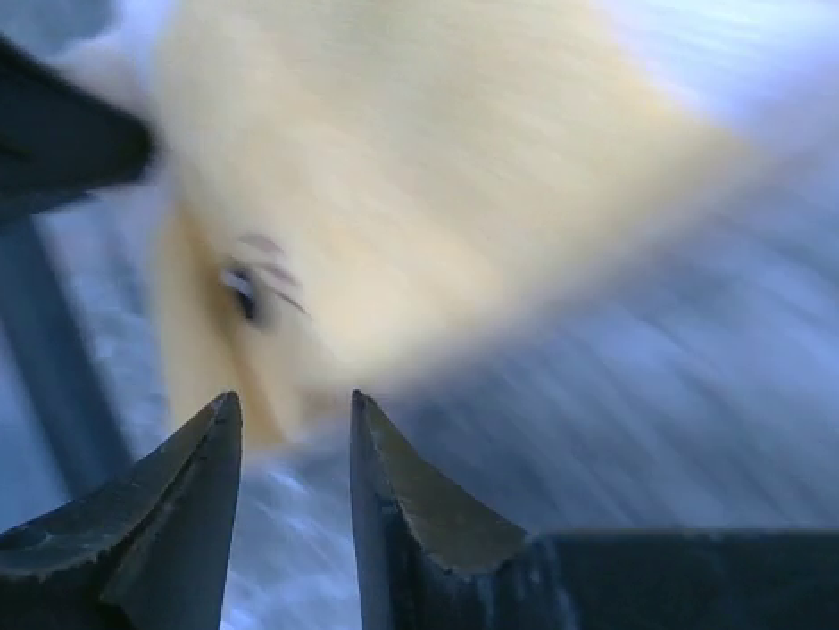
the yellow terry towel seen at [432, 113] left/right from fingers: 2.5 cm to the right
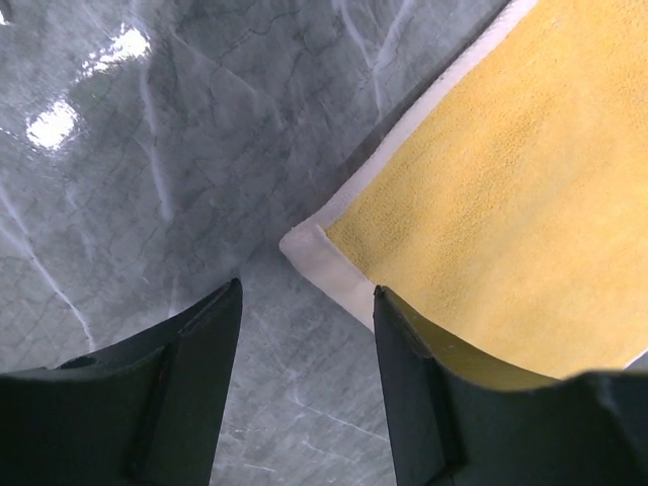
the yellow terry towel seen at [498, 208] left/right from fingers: 8.0 cm to the right
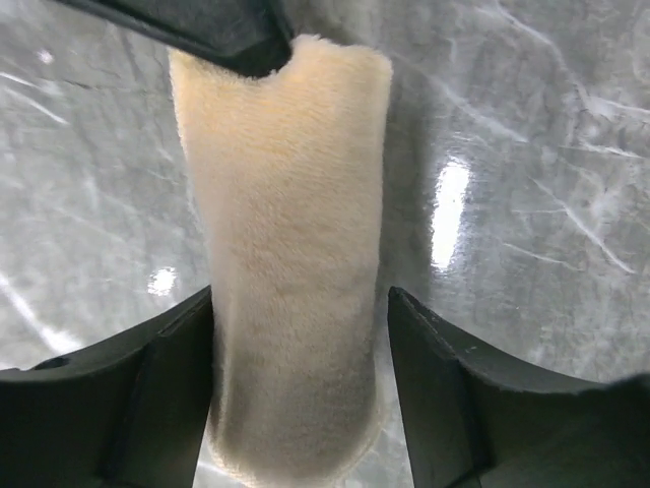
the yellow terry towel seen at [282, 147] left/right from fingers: 0.5 cm to the left
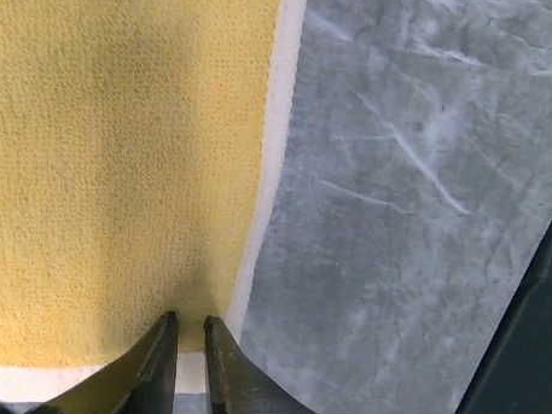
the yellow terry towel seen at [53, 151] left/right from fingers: 3.5 cm to the left
